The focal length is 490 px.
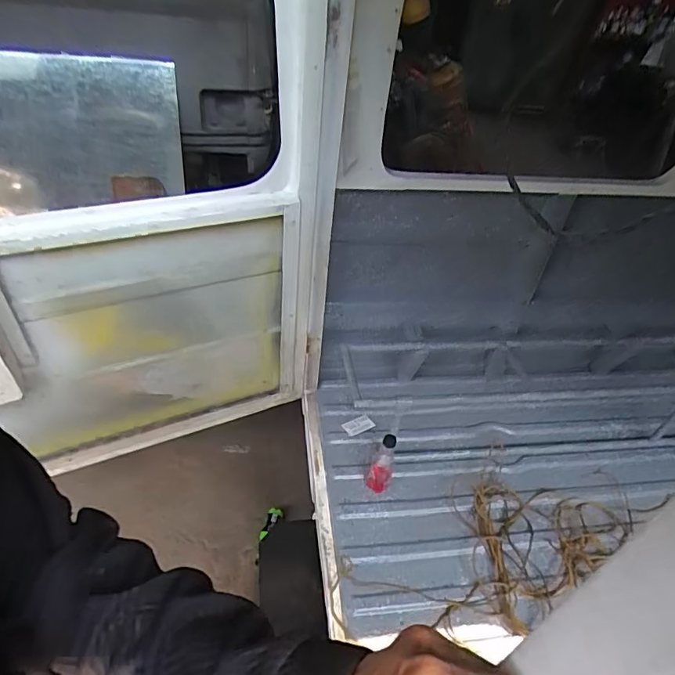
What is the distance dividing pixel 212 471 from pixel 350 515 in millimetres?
1107

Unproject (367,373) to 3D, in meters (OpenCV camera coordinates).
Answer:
(0.096, 0.113, 1.551)

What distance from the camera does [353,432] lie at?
141.3cm

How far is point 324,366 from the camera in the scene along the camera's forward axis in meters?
1.51

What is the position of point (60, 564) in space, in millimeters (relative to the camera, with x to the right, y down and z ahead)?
(-159, 130, 281)

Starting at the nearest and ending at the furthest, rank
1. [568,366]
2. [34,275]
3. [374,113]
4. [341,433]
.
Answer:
[34,275]
[374,113]
[341,433]
[568,366]

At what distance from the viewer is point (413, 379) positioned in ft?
5.20

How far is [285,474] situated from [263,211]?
4.377ft

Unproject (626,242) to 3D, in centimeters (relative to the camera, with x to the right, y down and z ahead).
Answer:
(76.5, -25.2, 129.4)

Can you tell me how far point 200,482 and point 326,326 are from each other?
1.12 meters

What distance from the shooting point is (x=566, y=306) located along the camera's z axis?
1467 millimetres

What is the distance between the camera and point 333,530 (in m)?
1.18

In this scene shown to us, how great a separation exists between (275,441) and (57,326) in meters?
1.28

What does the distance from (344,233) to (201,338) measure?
1.449ft

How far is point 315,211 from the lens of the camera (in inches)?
45.72

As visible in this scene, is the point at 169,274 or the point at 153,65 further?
the point at 153,65

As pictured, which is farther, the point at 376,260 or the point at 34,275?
the point at 376,260

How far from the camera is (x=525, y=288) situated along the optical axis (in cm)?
140.5

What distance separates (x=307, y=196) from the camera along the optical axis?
3.676ft

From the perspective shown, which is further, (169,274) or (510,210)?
(510,210)

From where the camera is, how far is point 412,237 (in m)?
1.28

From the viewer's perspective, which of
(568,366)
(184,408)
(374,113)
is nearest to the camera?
(374,113)

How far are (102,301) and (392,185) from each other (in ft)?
2.27
